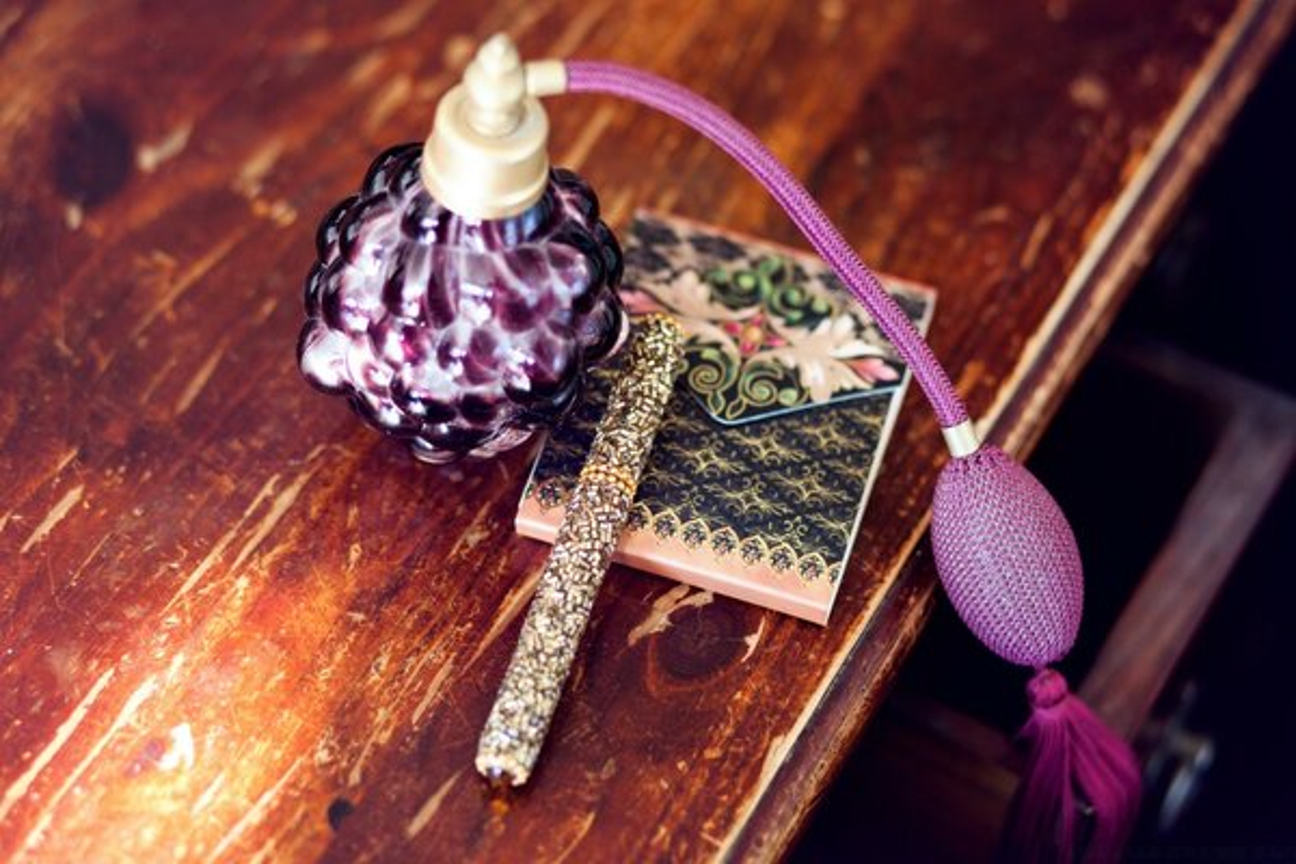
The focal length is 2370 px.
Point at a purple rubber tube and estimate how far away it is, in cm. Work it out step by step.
Location: (791, 204)
Edges: (571, 61), (964, 407)
Span in the image = √((964 − 571)² + (407 − 61)²) = 524 px
Actual span ≈ 12.7 cm
Depth = focal length × actual span ÷ span in the image = 2370 × 12.7 ÷ 524 = 57.4 cm
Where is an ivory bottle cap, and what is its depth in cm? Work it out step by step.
Location: (491, 137)
Edges: (469, 217), (515, 46)
Span in the image = √((515 − 469)² + (217 − 46)²) = 177 px
Actual span ≈ 4.0 cm
Depth = focal length × actual span ÷ span in the image = 2370 × 4.0 ÷ 177 = 53.6 cm
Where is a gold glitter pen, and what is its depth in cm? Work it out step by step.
Location: (582, 558)
Edges: (495, 783), (668, 320)
Span in the image = √((668 − 495)² + (783 − 320)²) = 494 px
Actual span ≈ 12.1 cm
Depth = focal length × actual span ÷ span in the image = 2370 × 12.1 ÷ 494 = 58.1 cm
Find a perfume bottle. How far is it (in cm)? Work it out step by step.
Location: (463, 281)
Edges: (420, 459), (510, 44)
Span in the image = √((510 − 420)² + (459 − 44)²) = 425 px
Actual span ≈ 10.1 cm
Depth = focal length × actual span ÷ span in the image = 2370 × 10.1 ÷ 425 = 56.3 cm
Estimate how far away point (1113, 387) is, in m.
0.808
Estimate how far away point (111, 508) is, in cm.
60.8
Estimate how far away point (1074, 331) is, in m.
0.692
